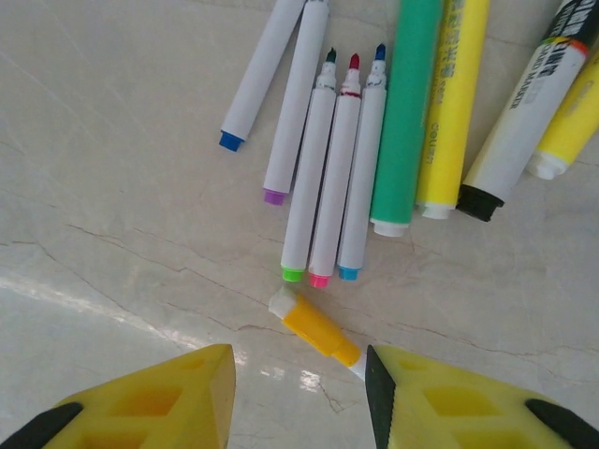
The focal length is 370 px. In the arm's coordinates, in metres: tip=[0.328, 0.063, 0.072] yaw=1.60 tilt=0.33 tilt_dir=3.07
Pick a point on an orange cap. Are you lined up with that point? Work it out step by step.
Orange cap: pixel (318, 329)
Spot straight below the gripper: (295, 295)
Error right in the picture ≈ 0.010 m
Error up in the picture ≈ -0.014 m
Picture right, in the arm's axes = (cos(yaw), sin(yaw)) = (cos(1.60), sin(1.60)) = (-0.029, 1.000)
Picture up, in the arm's axes = (-sin(yaw), cos(yaw)) = (-1.000, -0.029)
Move = error right × picture right + error up × picture up = 0.010 × (-0.029, 1.000) + (-0.014) × (-1.000, -0.029) = (0.014, 0.010) m
Target = tip + move = (0.328, 0.063) + (0.014, 0.010) = (0.342, 0.073) m
Distance to move = √(0.014² + 0.010²) = 0.017 m
Lined up (within 0.02 m)? 0.017 < 0.02, so yes
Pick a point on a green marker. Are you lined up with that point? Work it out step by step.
Green marker: pixel (407, 112)
Spot straight below the gripper: (295, 295)
Error right in the picture ≈ 0.040 m
Error up in the picture ≈ 0.069 m
Picture right, in the arm's axes = (cos(yaw), sin(yaw)) = (cos(1.60), sin(1.60)) = (-0.029, 1.000)
Picture up, in the arm's axes = (-sin(yaw), cos(yaw)) = (-1.000, -0.029)
Move = error right × picture right + error up × picture up = 0.040 × (-0.029, 1.000) + 0.069 × (-1.000, -0.029) = (-0.070, 0.038) m
Target = tip + move = (0.328, 0.063) + (-0.070, 0.038) = (0.258, 0.101) m
Distance to move = √((-0.070)² + 0.038²) = 0.080 m
Lined up (within 0.02 m)? 0.080 ≥ 0.02, so no
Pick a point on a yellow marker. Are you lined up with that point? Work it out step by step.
Yellow marker: pixel (454, 104)
Spot straight below the gripper: (295, 295)
Error right in the picture ≈ 0.056 m
Error up in the picture ≈ 0.071 m
Picture right, in the arm's axes = (cos(yaw), sin(yaw)) = (cos(1.60), sin(1.60)) = (-0.029, 1.000)
Picture up, in the arm's axes = (-sin(yaw), cos(yaw)) = (-1.000, -0.029)
Move = error right × picture right + error up × picture up = 0.056 × (-0.029, 1.000) + 0.071 × (-1.000, -0.029) = (-0.073, 0.054) m
Target = tip + move = (0.328, 0.063) + (-0.073, 0.054) = (0.255, 0.117) m
Distance to move = √((-0.073)² + 0.054²) = 0.091 m
Lined up (within 0.02 m)? 0.091 ≥ 0.02, so no
